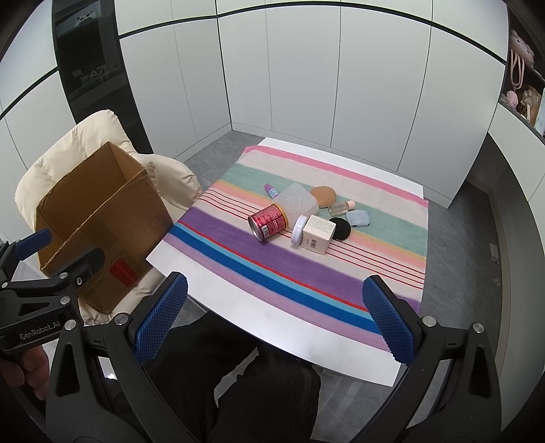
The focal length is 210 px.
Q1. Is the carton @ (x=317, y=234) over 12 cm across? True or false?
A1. False.

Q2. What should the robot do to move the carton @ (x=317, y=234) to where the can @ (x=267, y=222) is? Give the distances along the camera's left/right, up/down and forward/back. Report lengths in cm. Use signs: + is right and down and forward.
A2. -8.8, -2.2, 2.7

